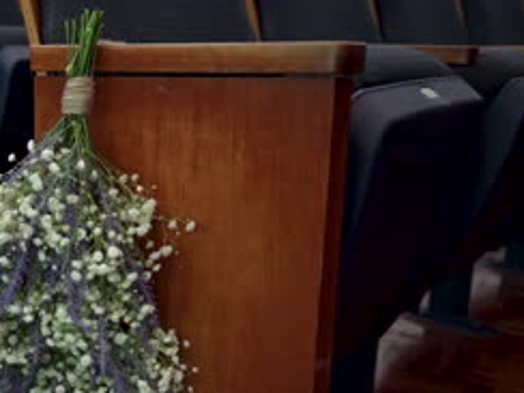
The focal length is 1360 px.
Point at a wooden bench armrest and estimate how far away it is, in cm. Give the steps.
Pixel: (209, 59)
Edge pixels: (33, 59), (364, 54)
Size in pixels = √((364 - 33)² + (59 - 54)²) = 331 px
Real size ≈ 36.0 cm
Depth = focal length × real size / size in pixels = 1360 × 36.0 / 331 = 147.9 cm
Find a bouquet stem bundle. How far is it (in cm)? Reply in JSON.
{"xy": [63, 308], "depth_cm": 150.3}
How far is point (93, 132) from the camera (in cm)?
161.0
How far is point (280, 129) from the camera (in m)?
1.458
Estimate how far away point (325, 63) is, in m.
1.402
